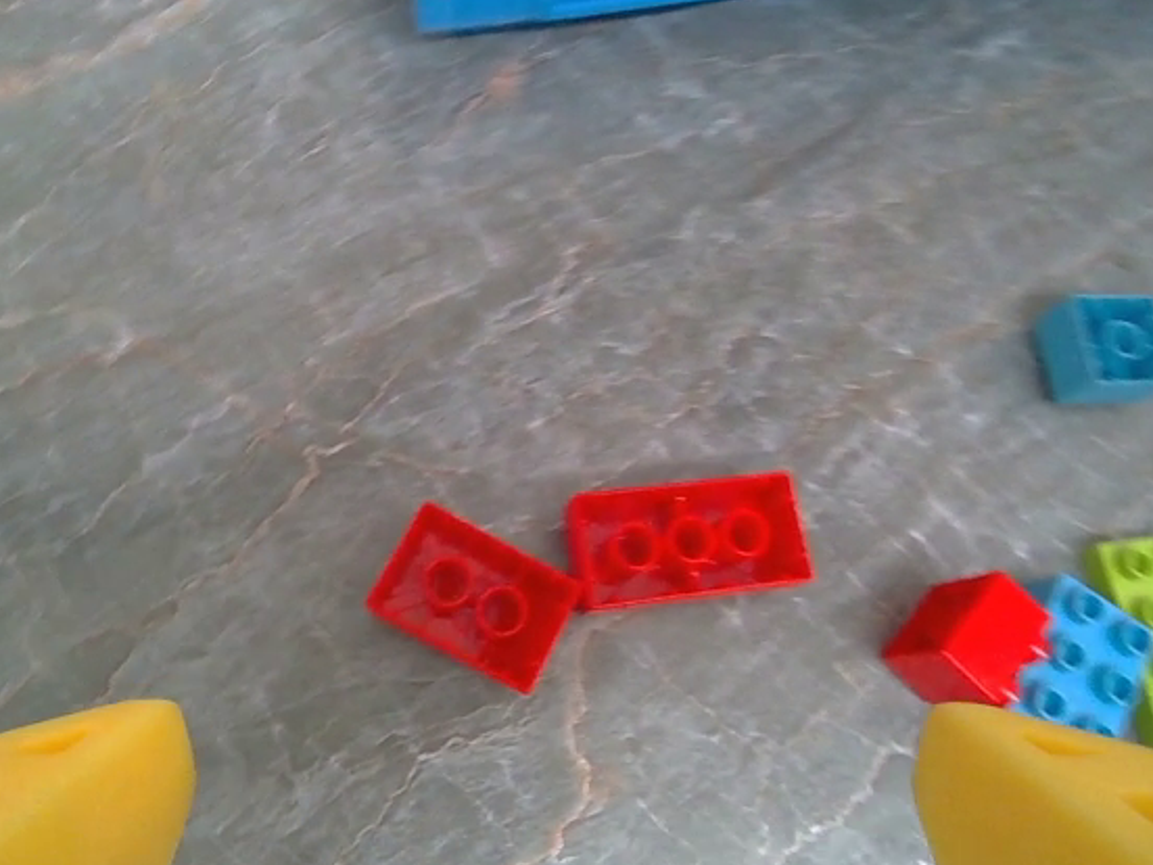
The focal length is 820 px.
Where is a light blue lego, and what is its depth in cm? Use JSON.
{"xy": [1106, 347], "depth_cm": 26.6}
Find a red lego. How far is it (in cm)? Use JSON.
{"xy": [715, 535], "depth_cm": 23.0}
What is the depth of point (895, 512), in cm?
26.0
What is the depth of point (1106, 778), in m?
0.07
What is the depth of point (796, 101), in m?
0.31
